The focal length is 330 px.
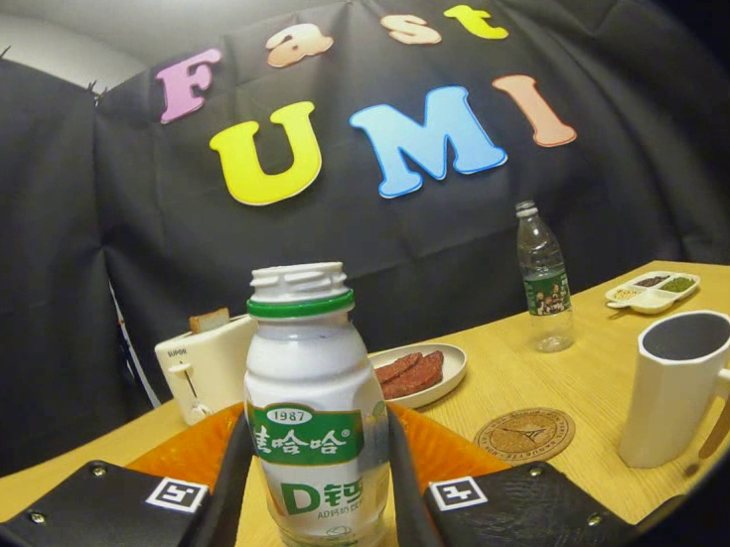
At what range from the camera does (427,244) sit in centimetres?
71.6

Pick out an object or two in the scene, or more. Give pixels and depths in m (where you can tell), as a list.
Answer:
- small white juice bottle (315, 404): 0.096 m
- wooden table (572, 374): 0.284 m
- round cork coaster (524, 434): 0.208 m
- white toaster (203, 367): 0.389 m
- clear water bottle (544, 280)
- white cup (675, 383)

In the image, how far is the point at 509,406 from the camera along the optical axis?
0.264m

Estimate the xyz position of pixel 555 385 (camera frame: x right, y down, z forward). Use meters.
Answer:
(0.200, 0.129, 0.275)

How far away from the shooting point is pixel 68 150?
2.124ft

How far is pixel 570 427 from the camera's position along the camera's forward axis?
0.631 feet

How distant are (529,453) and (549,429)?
0.108 feet

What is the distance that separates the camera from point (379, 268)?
726 mm

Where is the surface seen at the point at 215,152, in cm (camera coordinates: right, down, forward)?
(-40.2, -38.8, 77.1)

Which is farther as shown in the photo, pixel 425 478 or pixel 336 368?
pixel 336 368

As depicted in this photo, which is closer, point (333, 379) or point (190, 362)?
point (333, 379)

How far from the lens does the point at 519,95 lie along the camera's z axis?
2.261 feet

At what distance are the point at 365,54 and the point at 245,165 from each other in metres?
0.515

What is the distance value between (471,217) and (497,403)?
1.728ft

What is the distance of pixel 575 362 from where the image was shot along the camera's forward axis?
305mm

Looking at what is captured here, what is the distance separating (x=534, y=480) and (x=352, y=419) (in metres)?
0.065

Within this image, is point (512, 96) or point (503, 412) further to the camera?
point (512, 96)

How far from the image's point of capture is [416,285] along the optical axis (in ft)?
2.358
